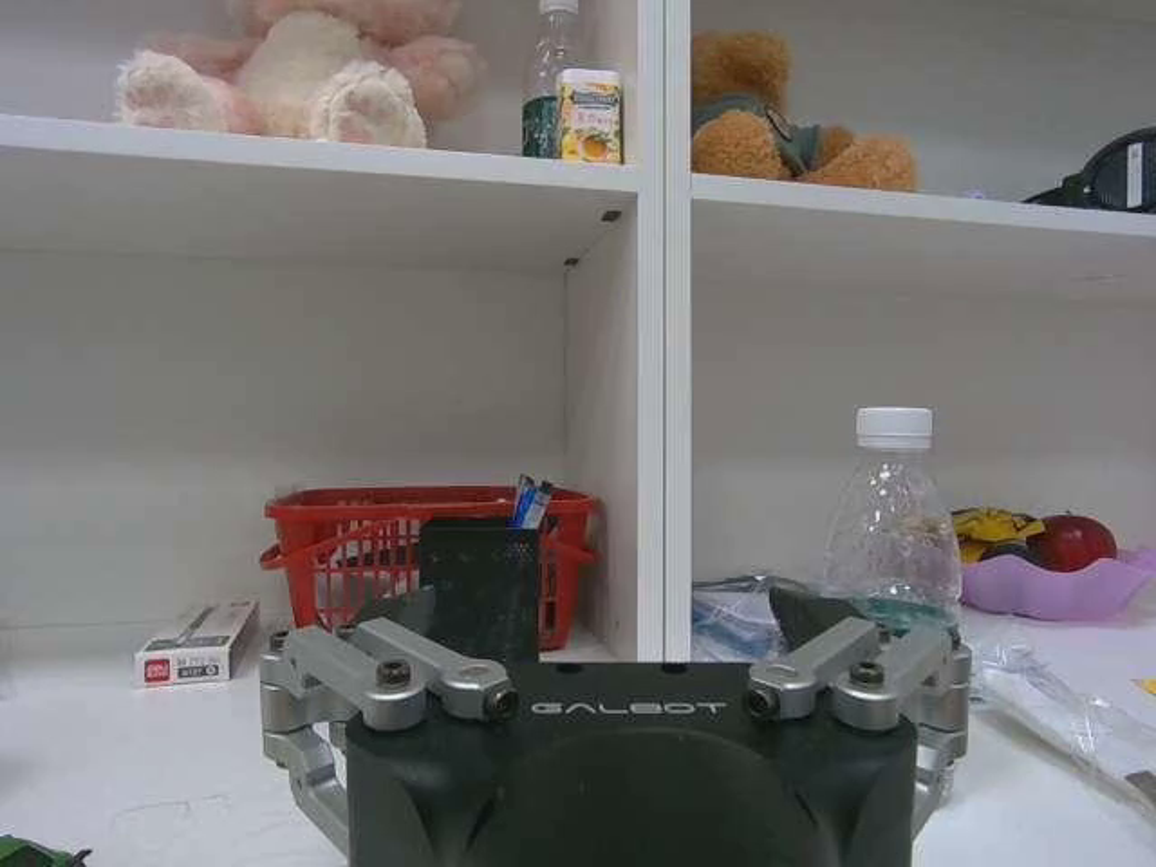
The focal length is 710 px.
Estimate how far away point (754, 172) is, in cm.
50.4
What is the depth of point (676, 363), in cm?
47.8
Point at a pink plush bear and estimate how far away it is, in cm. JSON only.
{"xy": [302, 71], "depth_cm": 52.3}
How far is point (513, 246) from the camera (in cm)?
60.3
